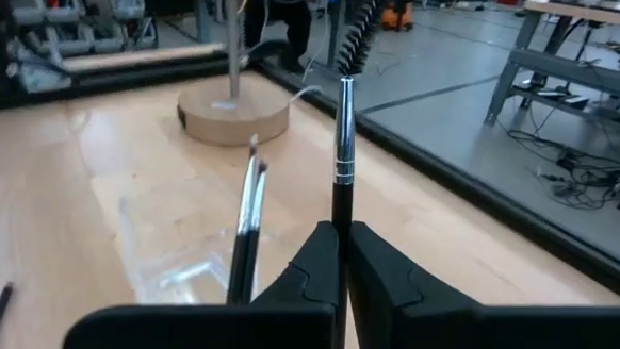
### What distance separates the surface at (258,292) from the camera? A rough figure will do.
25 centimeters

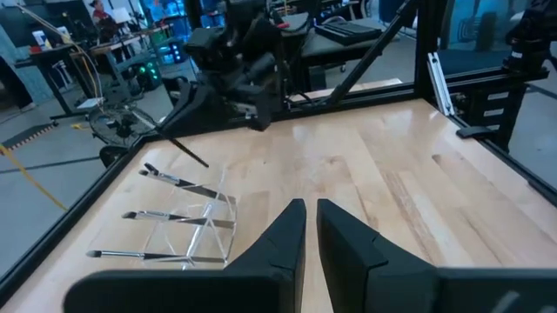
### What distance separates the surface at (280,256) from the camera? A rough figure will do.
6 centimeters

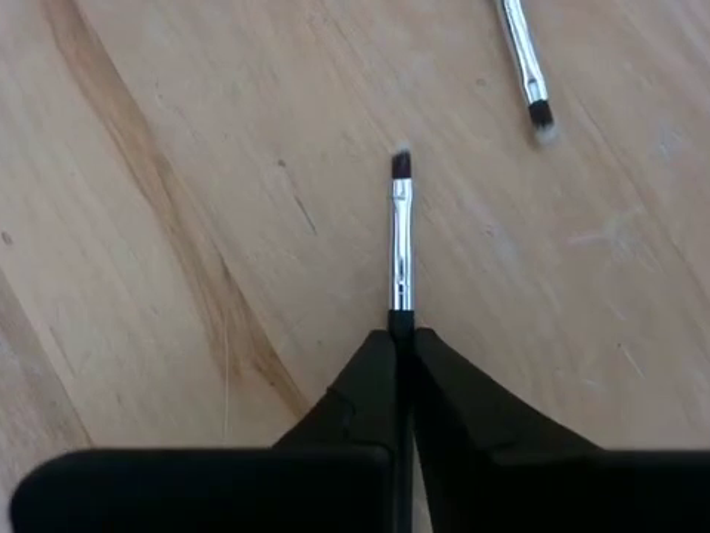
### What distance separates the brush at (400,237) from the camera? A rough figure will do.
9 centimeters

